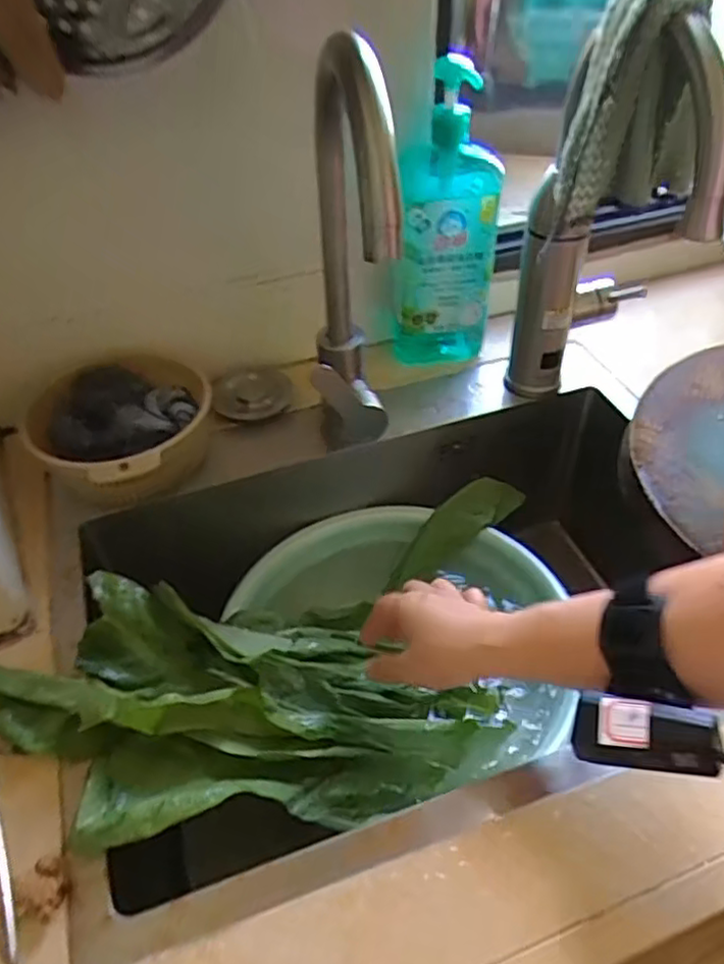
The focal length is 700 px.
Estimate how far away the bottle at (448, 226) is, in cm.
67.7
